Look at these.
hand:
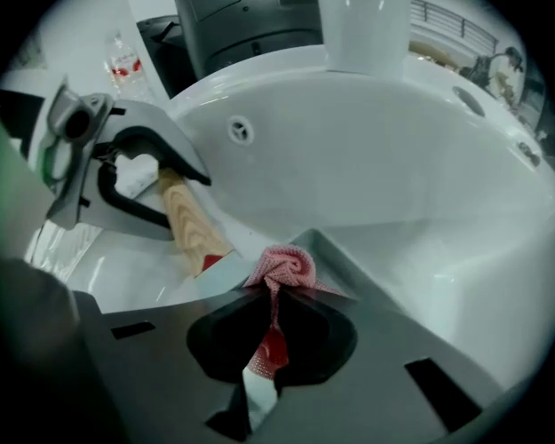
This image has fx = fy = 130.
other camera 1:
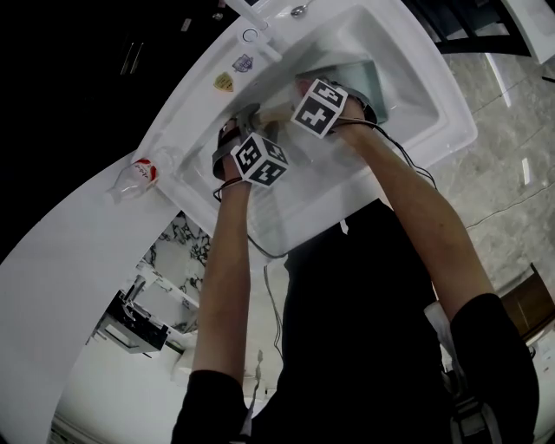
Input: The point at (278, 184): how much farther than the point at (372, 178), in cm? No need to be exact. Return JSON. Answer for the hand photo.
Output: {"result_cm": 4}
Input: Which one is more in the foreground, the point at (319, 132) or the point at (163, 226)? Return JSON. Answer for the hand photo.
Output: {"result": "point at (319, 132)"}
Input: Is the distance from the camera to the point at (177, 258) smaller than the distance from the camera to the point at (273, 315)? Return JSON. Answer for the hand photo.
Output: {"result": false}
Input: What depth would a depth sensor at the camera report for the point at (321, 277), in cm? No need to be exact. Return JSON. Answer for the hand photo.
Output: {"result_cm": 12}
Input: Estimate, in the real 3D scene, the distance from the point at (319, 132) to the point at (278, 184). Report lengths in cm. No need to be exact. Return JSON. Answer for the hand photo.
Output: {"result_cm": 6}
